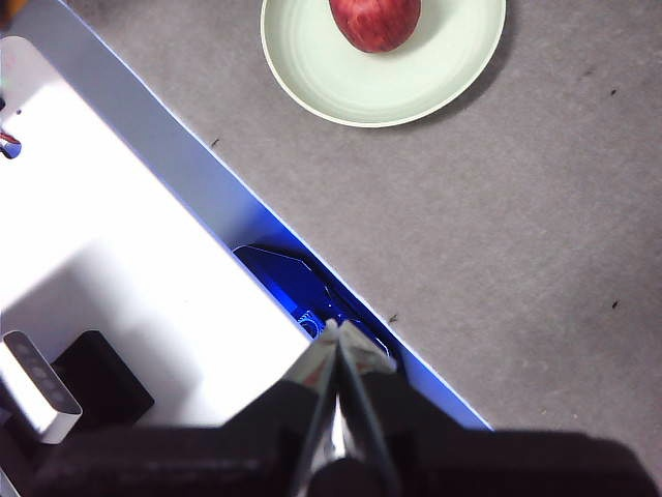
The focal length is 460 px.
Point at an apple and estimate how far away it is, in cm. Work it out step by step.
Pixel: (374, 20)
Edges: (338, 26), (415, 26)
Apparent span = 415 - 338 = 77 px
Actual span ≈ 6.1 cm
Depth = focal length · actual span / apparent span = 460 · 6.1 / 77 = 36.4 cm
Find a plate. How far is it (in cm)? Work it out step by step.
Pixel: (342, 79)
Edges: (269, 63), (486, 63)
Apparent span = 486 - 269 = 217 px
Actual span ≈ 17.9 cm
Depth = focal length · actual span / apparent span = 460 · 17.9 / 217 = 37.9 cm
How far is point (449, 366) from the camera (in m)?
0.36
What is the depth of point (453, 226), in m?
0.38
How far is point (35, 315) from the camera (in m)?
0.42
